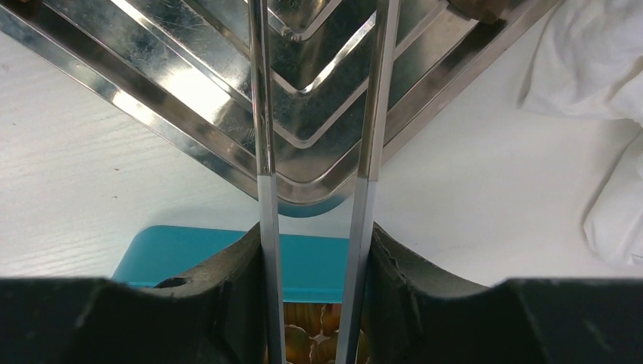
pixel (135, 57) distance from viewpoint (cm)	17.0
pixel (492, 129) distance from viewpoint (cm)	22.0
pixel (484, 256) distance from viewpoint (cm)	28.1
pixel (416, 112) distance from viewpoint (cm)	19.9
pixel (84, 95) distance from viewpoint (cm)	17.7
